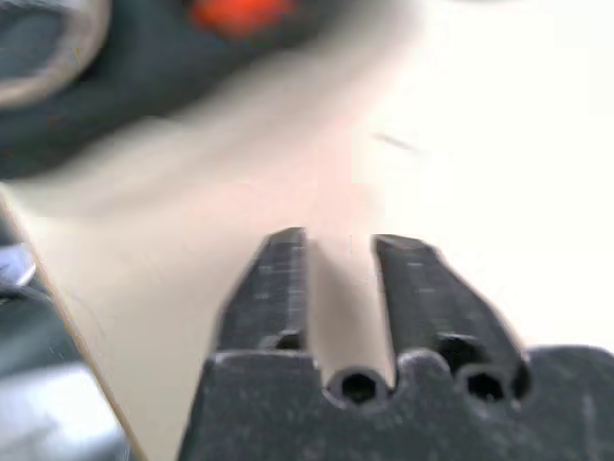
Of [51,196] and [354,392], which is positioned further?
[51,196]

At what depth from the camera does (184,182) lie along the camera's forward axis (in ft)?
0.395

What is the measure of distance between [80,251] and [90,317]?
0.019 m

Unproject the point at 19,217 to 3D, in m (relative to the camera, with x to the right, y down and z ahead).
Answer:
(-0.080, -0.004, 0.116)

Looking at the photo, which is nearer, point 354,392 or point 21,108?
point 354,392

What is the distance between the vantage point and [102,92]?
0.120m

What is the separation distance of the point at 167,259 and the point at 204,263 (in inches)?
0.41

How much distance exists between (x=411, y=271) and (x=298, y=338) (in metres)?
0.029

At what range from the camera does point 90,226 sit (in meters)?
0.117

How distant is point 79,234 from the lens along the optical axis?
116mm

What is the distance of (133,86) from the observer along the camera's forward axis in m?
0.121

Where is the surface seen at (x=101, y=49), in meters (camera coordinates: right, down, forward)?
(-0.060, -0.053, 0.122)

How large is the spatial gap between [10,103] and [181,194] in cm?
5.4

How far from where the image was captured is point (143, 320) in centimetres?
10.6

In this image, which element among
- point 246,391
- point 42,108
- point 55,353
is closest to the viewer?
point 246,391

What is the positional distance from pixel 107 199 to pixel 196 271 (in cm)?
3.5

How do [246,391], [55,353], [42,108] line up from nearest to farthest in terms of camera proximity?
[246,391] → [55,353] → [42,108]

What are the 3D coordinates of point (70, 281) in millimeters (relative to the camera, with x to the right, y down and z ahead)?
(-63, 13, 111)

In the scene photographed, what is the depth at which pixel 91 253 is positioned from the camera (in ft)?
0.374

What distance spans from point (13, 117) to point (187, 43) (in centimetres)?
5.3

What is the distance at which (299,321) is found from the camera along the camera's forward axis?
0.220ft

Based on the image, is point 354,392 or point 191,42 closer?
point 354,392

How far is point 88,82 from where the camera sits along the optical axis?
0.394 ft
